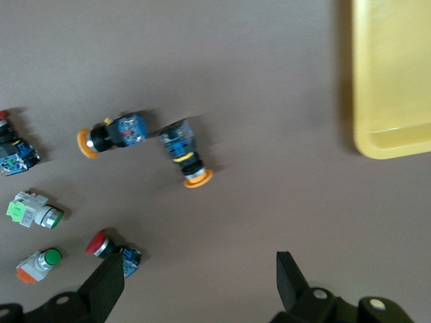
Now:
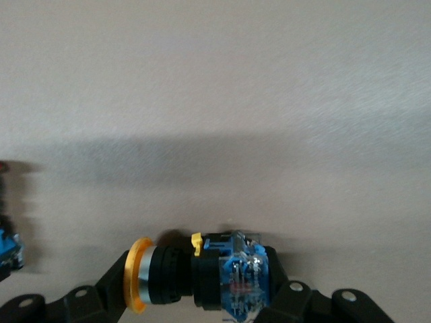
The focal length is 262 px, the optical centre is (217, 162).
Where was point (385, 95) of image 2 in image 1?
[168, 28]
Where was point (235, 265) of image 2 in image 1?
[123, 123]
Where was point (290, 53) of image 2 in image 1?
[120, 17]
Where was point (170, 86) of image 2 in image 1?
[71, 48]
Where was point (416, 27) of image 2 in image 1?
out of view
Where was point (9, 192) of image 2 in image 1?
[16, 125]
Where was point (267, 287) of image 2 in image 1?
[141, 127]
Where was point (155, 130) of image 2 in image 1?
[74, 73]
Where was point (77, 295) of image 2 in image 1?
on the gripper
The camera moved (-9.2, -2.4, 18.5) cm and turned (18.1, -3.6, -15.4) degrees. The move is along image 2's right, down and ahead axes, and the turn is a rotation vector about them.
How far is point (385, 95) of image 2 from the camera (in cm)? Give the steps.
Match in image 1: (168, 28)
Lens distortion: small
With the camera's turn undone = (168, 28) rotated by (-18.1, 3.6, 15.4) degrees = (212, 115)
Disparity in x = 212 - 385 = -173 px
Pixels from centre = 212 - 217 = -5 px
Depth = (focal length * move right - pixels from centre * move ahead) / disparity = (262 * (-9.2) - (-5) * 18.5) / (-173) = (-2410.4 - (-92.5)) / (-173) = -2317.9 / (-173) = 13.4 cm
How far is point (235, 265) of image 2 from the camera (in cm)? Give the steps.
Match in image 1: (123, 123)
Lens distortion: small
With the camera's turn undone = (123, 123) rotated by (-18.1, 3.6, 15.4) degrees = (144, 185)
Disparity in x = 144 - 235 = -91 px
Pixels from centre = 144 - 217 = -73 px
Depth = (focal length * move right - pixels from centre * move ahead) / disparity = (262 * (-9.2) - (-73) * 18.5) / (-91) = (-2410.4 - (-1350.5)) / (-91) = -1059.9 / (-91) = 11.6 cm
